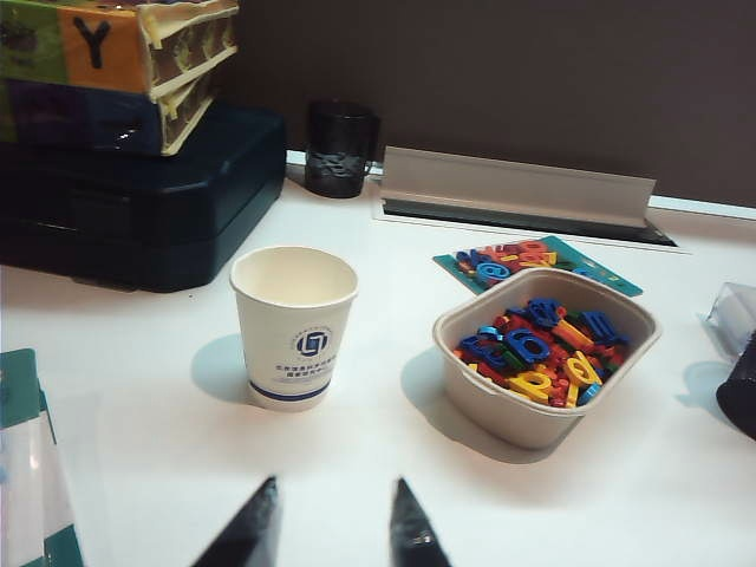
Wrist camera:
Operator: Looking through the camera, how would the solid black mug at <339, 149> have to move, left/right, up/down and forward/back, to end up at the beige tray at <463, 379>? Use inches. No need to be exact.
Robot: Right: 4 in; down: 9 in; back: 12 in.
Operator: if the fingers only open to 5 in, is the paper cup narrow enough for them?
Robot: Yes.
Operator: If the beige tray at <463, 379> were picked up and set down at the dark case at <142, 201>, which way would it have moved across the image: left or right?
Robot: Left.
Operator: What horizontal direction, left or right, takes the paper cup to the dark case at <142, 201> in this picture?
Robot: Left.
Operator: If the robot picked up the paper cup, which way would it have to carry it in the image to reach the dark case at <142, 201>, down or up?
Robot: Up.
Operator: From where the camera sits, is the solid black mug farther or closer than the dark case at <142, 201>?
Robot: Farther.
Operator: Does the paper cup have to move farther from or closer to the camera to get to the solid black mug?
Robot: Farther.
